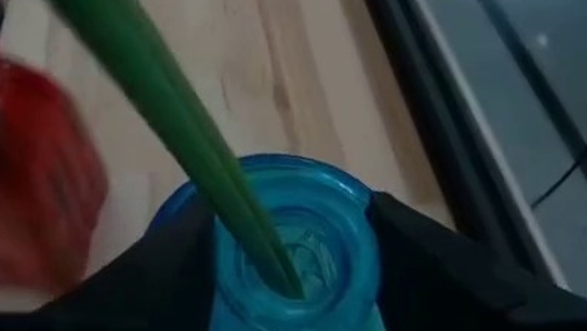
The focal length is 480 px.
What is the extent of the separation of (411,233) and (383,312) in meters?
0.022

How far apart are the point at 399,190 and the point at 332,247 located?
11.9 cm

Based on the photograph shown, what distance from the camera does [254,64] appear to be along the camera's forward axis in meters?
0.236

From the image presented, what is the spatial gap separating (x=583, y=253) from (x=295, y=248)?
137.0cm

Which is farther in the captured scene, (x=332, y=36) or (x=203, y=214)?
(x=332, y=36)

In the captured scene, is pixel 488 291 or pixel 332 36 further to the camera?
pixel 332 36

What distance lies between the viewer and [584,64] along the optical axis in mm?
1644

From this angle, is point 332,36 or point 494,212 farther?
point 332,36

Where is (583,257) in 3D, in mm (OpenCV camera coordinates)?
(704, 222, 1257)

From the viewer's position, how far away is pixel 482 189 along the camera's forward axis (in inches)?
8.40

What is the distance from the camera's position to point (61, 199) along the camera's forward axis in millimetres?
138

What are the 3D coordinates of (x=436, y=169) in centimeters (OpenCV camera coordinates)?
(6.5, 0.2, 22.8)

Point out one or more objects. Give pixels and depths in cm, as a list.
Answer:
- blue vase [291, 321]: 9.9 cm

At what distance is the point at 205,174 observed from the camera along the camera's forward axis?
0.217ft

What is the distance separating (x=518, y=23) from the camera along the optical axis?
5.543ft

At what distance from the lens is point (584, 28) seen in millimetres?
1745

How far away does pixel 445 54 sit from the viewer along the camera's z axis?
0.814ft

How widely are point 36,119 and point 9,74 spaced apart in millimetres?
13
